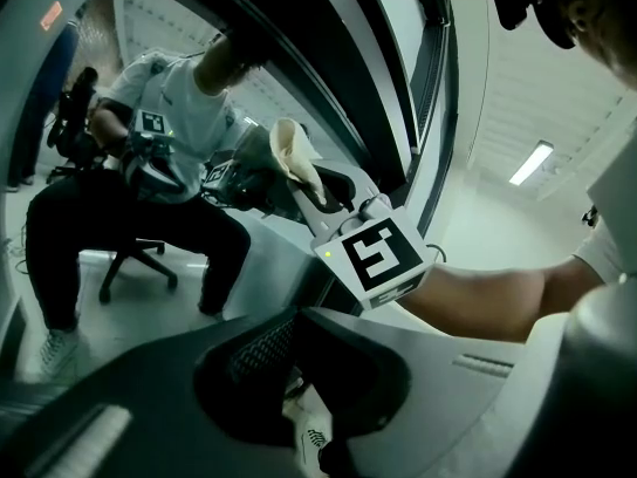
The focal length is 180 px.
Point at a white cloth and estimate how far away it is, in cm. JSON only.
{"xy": [293, 151], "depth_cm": 18.2}
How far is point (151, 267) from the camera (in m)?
0.81
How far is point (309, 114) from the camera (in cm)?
36.3
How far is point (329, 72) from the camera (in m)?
0.22
